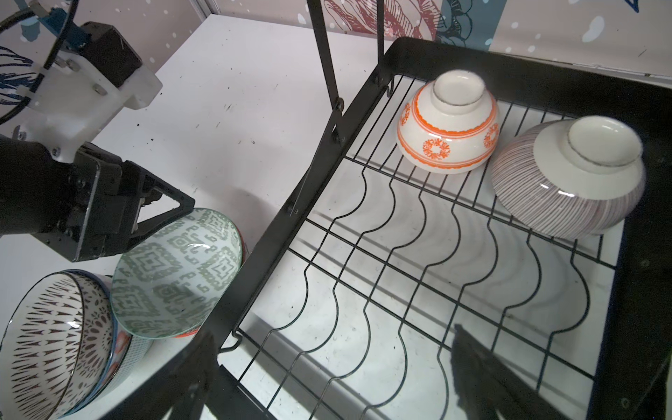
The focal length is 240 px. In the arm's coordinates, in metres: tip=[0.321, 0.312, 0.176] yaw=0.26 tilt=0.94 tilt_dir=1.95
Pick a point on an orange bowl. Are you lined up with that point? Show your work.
Orange bowl: at (447, 134)
Going straight down, the gripper lands at: (358, 336)
Offset right in the picture ≈ 0.103 m
Offset up in the picture ≈ 0.168 m
Picture right, in the arm's axes = (cos(yaw), sin(yaw)) = (cos(0.26), sin(0.26)) = (0.966, 0.257)
Picture up, in the arm's axes = (-sin(yaw), cos(yaw)) = (-0.257, 0.966)
Move = offset right · picture right + offset up · picture up = 0.103 · (0.966, 0.257) + 0.168 · (-0.257, 0.966) = (0.056, 0.189) m
New position = tip + move = (0.321, 0.312) + (0.056, 0.189) = (0.377, 0.501) m
Distance to move = √(0.056² + 0.189²) = 0.197 m
Lined up (within 0.02 m)? 0.197 ≥ 0.02, so no
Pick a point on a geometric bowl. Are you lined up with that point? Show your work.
Geometric bowl: at (175, 277)
Going straight down, the gripper lands at: (358, 336)
Offset right in the picture ≈ -0.187 m
Offset up in the picture ≈ 0.054 m
Picture right, in the arm's axes = (cos(yaw), sin(yaw)) = (cos(0.26), sin(0.26)) = (0.966, 0.257)
Picture up, in the arm's axes = (-sin(yaw), cos(yaw)) = (-0.257, 0.966)
Move = offset right · picture right + offset up · picture up = -0.187 · (0.966, 0.257) + 0.054 · (-0.257, 0.966) = (-0.195, 0.004) m
New position = tip + move = (0.321, 0.312) + (-0.195, 0.004) = (0.126, 0.316) m
Distance to move = √((-0.195)² + 0.004²) = 0.195 m
Lined up (within 0.02 m)? 0.195 ≥ 0.02, so no
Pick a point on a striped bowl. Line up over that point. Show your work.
Striped bowl: at (567, 185)
Going straight down, the gripper lands at: (358, 336)
Offset right in the picture ≈ 0.182 m
Offset up in the picture ≈ 0.103 m
Picture right, in the arm's axes = (cos(yaw), sin(yaw)) = (cos(0.26), sin(0.26)) = (0.966, 0.257)
Picture up, in the arm's axes = (-sin(yaw), cos(yaw)) = (-0.257, 0.966)
Move = offset right · picture right + offset up · picture up = 0.182 · (0.966, 0.257) + 0.103 · (-0.257, 0.966) = (0.149, 0.146) m
New position = tip + move = (0.321, 0.312) + (0.149, 0.146) = (0.470, 0.458) m
Distance to move = √(0.149² + 0.146²) = 0.209 m
Lined up before the move (within 0.02 m)? 0.209 ≥ 0.02, so no
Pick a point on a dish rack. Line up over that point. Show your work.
Dish rack: at (527, 77)
Going straight down, the gripper lands at: (358, 336)
Offset right in the picture ≈ 0.207 m
Offset up in the picture ≈ 0.241 m
Picture right, in the arm's axes = (cos(yaw), sin(yaw)) = (cos(0.26), sin(0.26)) = (0.966, 0.257)
Picture up, in the arm's axes = (-sin(yaw), cos(yaw)) = (-0.257, 0.966)
Move = offset right · picture right + offset up · picture up = 0.207 · (0.966, 0.257) + 0.241 · (-0.257, 0.966) = (0.138, 0.286) m
New position = tip + move = (0.321, 0.312) + (0.138, 0.286) = (0.459, 0.598) m
Distance to move = √(0.138² + 0.286²) = 0.318 m
Lined up before the move (within 0.02 m)? 0.318 ≥ 0.02, so no
